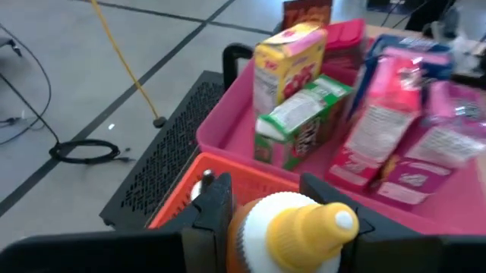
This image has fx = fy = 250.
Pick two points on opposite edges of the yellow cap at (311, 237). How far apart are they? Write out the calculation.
Actual span ≈ 2.2 cm
Opposite edges: (267, 245), (357, 229)
Span in the image = √((357 − 267)² + (245 − 229)²) = 91 px
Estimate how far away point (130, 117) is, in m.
1.542
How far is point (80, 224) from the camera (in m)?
1.093
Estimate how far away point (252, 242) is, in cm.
6.4
